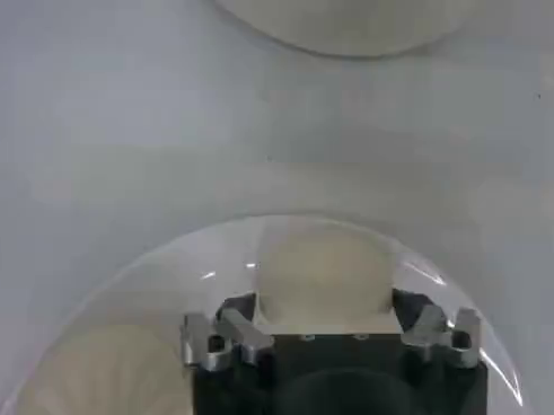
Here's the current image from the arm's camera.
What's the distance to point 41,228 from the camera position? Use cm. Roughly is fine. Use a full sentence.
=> Point 41,228 lies at roughly 24 centimetres from the camera.
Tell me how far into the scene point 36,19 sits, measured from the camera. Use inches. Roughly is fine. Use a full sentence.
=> Point 36,19 is at a depth of 11 inches.
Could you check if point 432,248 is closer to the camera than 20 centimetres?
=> Nope.
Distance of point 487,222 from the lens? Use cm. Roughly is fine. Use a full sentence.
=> Point 487,222 lies at roughly 26 centimetres from the camera.
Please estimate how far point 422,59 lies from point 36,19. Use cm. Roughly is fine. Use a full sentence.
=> Point 422,59 and point 36,19 are 29 centimetres apart.
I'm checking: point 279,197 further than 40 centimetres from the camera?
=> Nope.
